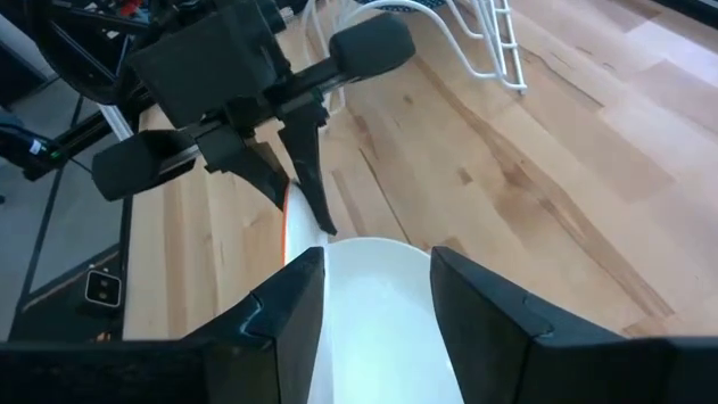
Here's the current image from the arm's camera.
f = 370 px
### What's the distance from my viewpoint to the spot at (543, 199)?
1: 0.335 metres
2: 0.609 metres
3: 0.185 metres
1

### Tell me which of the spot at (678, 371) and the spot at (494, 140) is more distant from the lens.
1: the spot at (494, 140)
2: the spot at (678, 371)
1

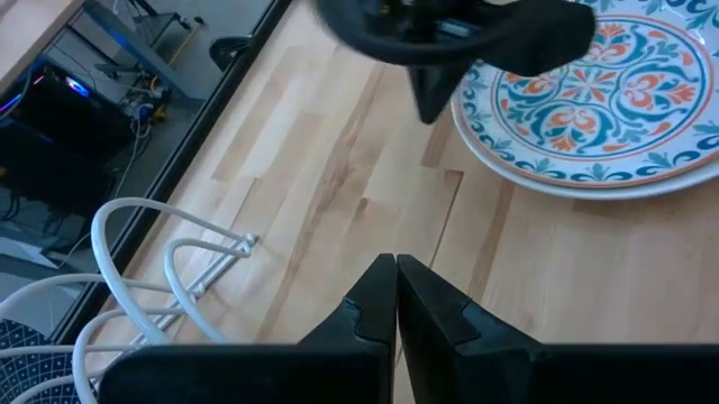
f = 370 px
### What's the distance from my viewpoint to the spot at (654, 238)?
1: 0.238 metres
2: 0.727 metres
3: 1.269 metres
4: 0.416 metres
1

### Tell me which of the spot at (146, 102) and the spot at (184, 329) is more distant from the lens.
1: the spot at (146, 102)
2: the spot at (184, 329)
1

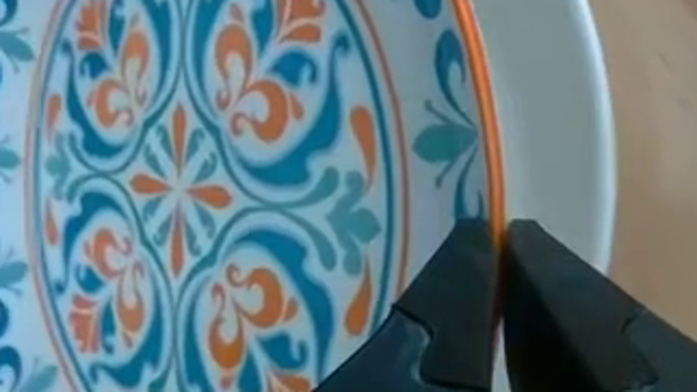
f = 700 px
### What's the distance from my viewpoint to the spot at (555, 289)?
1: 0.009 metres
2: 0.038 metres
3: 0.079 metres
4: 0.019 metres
3

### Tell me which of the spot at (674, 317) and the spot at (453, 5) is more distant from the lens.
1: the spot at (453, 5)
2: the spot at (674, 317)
2

